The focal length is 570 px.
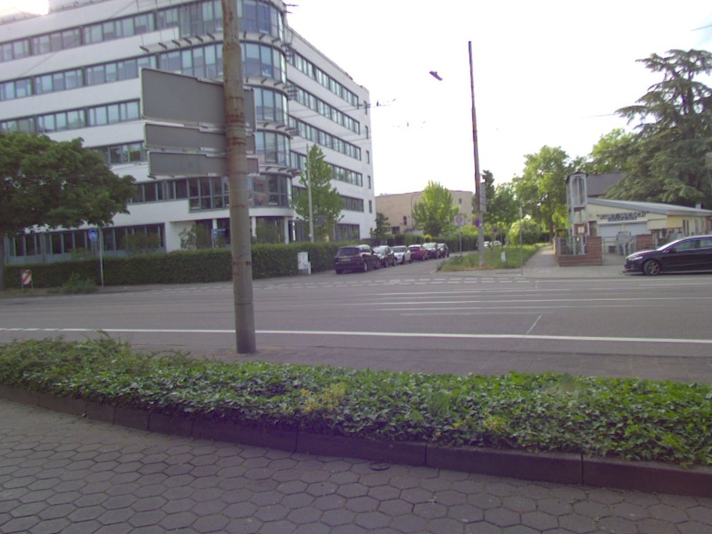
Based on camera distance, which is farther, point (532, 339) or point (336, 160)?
point (336, 160)

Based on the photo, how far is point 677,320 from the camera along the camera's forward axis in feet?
35.6

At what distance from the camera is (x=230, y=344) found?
37.1 ft

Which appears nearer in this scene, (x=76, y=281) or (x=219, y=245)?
(x=76, y=281)

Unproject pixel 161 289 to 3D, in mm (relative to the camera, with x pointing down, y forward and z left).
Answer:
(1186, 31614, 10713)

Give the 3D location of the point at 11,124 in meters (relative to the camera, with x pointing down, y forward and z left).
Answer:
(-11.44, 46.94, 28.30)

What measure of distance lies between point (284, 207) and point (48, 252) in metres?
20.4

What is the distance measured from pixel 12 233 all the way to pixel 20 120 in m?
19.0

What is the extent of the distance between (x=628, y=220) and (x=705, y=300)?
101 ft

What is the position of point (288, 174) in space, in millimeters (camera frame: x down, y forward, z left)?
(-6813, 42968, 5095)

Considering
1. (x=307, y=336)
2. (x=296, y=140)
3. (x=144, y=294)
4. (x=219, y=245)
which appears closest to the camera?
(x=307, y=336)

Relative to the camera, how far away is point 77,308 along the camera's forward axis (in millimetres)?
22063

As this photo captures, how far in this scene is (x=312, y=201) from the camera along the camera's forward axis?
134 feet

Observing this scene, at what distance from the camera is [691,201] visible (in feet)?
225

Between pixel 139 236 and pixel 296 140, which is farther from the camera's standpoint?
pixel 296 140

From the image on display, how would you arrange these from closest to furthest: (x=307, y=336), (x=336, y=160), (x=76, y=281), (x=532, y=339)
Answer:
(x=532, y=339), (x=307, y=336), (x=76, y=281), (x=336, y=160)

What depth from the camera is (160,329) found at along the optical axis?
46.5 feet

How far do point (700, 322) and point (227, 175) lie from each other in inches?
353

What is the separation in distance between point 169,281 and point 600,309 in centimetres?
2608

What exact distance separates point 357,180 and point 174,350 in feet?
195

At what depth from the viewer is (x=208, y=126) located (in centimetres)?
919

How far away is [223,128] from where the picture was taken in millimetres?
9382

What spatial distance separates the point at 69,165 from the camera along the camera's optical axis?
30586mm
